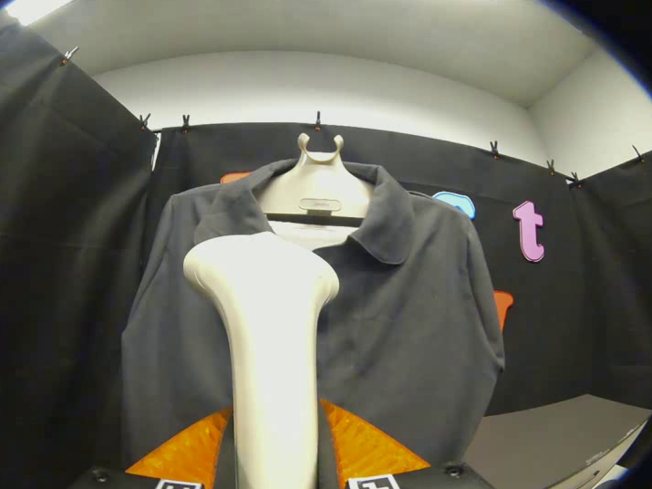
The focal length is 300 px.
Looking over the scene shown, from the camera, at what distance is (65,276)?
577mm

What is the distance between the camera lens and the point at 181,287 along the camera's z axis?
0.985 ft

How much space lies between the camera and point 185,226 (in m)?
0.339

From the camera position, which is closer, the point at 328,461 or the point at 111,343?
the point at 328,461

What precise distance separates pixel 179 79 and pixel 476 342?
213.5 cm

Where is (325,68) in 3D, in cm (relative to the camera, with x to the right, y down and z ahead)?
(5.4, -137.8, 170.4)

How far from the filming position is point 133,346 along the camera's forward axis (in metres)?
0.248

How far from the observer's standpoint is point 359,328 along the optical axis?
0.302m

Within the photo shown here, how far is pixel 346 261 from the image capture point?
0.324 m

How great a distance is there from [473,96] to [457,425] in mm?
2447

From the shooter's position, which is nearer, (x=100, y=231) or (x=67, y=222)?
(x=67, y=222)

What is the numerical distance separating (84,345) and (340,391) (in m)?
0.790

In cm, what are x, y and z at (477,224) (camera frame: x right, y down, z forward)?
(62.9, -11.1, 112.9)

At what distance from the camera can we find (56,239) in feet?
1.826

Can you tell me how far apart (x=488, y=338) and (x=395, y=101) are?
1818 millimetres

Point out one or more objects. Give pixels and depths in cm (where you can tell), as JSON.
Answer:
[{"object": "pale hanger", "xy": [320, 187]}, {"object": "white garment steamer", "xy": [271, 372], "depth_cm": 10.4}, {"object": "dark grey polo shirt", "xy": [417, 326], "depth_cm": 31.2}]

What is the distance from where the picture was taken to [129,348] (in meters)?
0.245

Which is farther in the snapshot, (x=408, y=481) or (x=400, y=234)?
(x=400, y=234)
